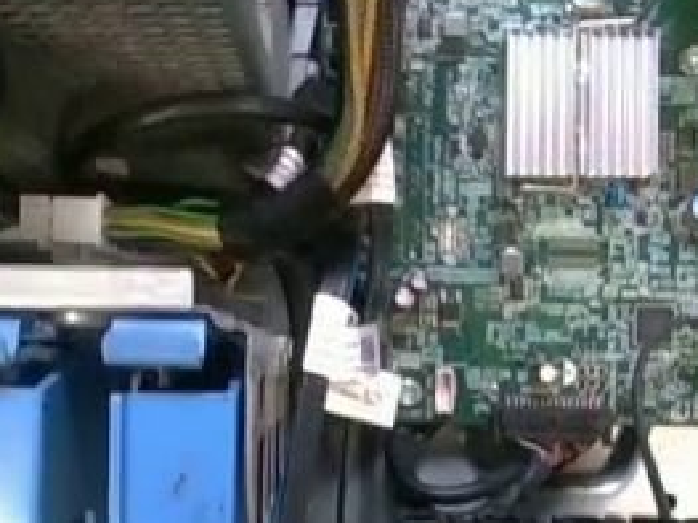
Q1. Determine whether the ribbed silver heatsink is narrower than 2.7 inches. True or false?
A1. True

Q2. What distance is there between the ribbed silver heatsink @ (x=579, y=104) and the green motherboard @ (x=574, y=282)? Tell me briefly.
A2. Close to 2.0 inches.

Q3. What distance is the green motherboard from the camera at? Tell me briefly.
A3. About 12.3 inches from the camera.

